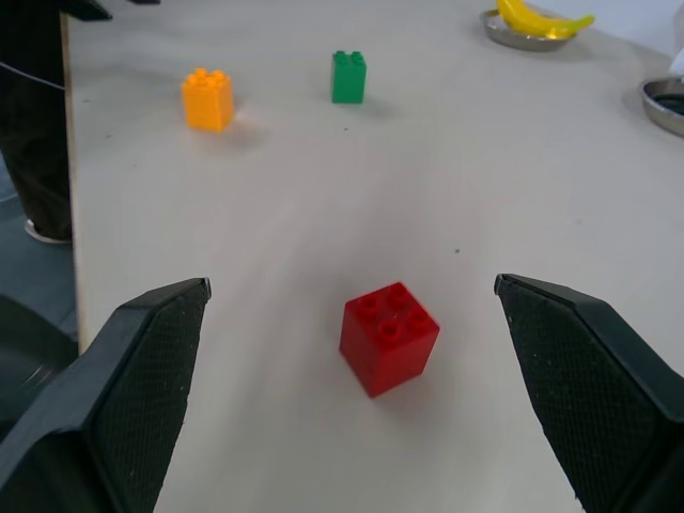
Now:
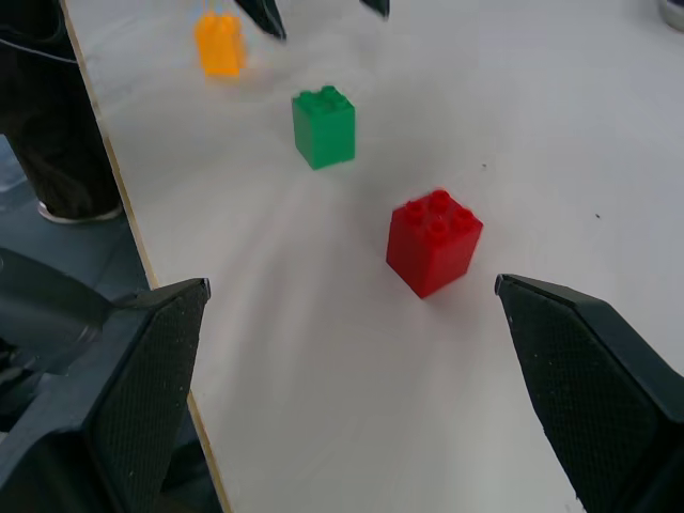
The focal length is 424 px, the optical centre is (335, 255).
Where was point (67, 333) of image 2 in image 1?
[18, 373]
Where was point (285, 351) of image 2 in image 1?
[217, 447]
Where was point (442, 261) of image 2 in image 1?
[393, 364]
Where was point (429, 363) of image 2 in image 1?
[369, 477]
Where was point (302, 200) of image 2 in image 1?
[264, 272]
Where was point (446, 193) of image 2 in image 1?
[404, 289]
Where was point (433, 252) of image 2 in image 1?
[382, 356]
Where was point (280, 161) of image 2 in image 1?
[249, 227]
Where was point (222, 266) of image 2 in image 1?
hidden
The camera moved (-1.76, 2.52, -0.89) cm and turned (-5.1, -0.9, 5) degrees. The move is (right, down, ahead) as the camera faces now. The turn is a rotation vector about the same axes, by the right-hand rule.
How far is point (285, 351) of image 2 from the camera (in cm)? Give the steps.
Match in image 1: (217, 447)
Lens distortion: small
With the camera's turn undone = (217, 447) rotated by (5.1, 0.9, -5) degrees = (243, 411)
Disparity in y = 411 - 351 = 60 px
Pixels from centre = 411 - 255 = 156 px
Depth = (focal length · move down - pixels from centre · move ahead) / disparity = (424 · 2.52 - 156 · (-0.89)) / 60 = (1068.48 - (-138.84)) / 60 = 1207.32 / 60 = 20.1 cm
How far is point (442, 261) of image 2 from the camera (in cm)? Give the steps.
Match in image 1: (393, 364)
Lens distortion: small
With the camera's turn undone = (393, 364) rotated by (5.1, 0.9, -5) degrees = (406, 319)
Disparity in y = 319 - 261 = 58 px
Pixels from centre = 319 - 255 = 64 px
Depth = (focal length · move down - pixels from centre · move ahead) / disparity = (424 · 2.52 - 64 · (-0.89)) / 58 = (1068.48 - (-56.96)) / 58 = 1125.44 / 58 = 19.4 cm
